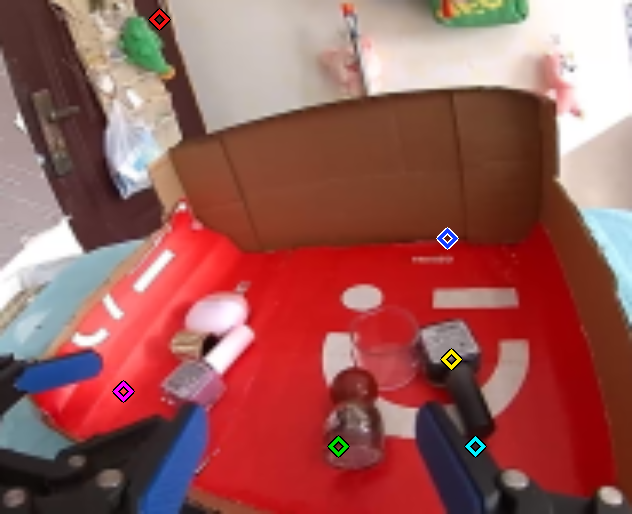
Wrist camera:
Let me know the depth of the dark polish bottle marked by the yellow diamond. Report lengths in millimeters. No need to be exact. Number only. 182
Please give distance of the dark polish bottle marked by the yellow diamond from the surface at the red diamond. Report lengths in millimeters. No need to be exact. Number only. 1564
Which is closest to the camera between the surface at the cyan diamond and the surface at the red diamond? surface at the cyan diamond
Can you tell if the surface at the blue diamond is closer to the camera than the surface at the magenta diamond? No.
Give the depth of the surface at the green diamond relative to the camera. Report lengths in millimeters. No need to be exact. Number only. 148
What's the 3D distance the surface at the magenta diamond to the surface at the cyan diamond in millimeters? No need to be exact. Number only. 253
